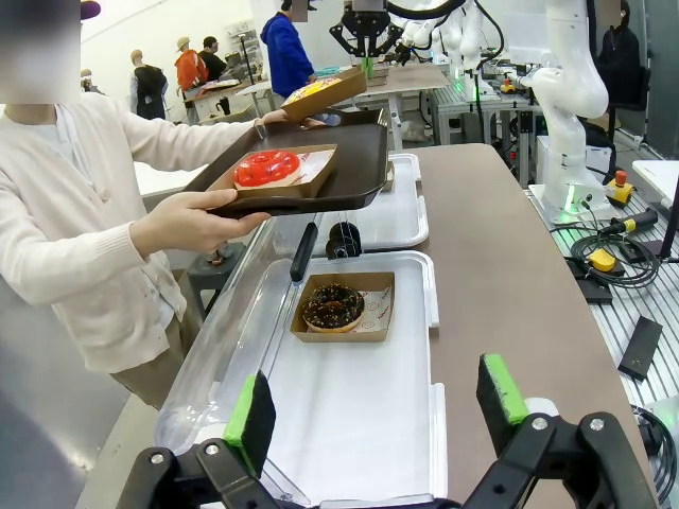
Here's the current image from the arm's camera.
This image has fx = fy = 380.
How far does the spot at (589, 409) lie from the point of view of this shot? Answer in centimeters. Answer: around 37.1 cm
At what distance from the camera does the spot at (488, 170) appear? Answer in centimeters. Answer: around 92.1 cm
how much further back is the spot at (427, 67) compared to the spot at (570, 158)
Answer in centimeters. Answer: around 174.5 cm
